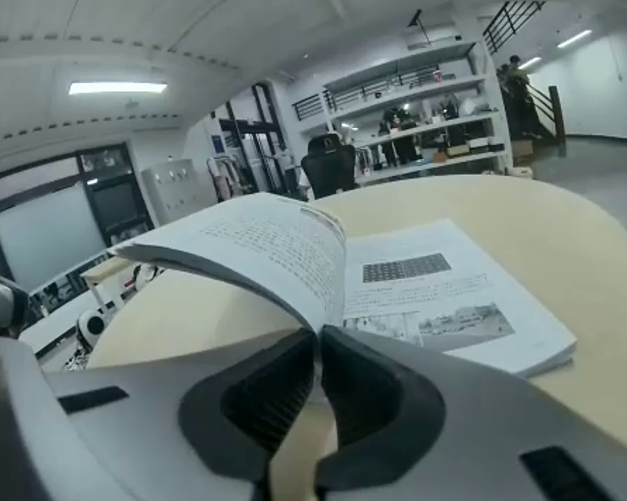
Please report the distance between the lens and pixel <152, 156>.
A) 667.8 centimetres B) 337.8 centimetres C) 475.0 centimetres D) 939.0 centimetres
B
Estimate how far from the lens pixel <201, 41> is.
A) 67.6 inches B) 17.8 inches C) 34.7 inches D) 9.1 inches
A
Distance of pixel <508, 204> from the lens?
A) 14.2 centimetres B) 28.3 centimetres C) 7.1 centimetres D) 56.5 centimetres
B
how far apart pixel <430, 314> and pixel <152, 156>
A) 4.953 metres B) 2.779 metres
A
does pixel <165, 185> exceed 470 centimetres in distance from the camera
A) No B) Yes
A
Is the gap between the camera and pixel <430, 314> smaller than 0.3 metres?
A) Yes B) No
A
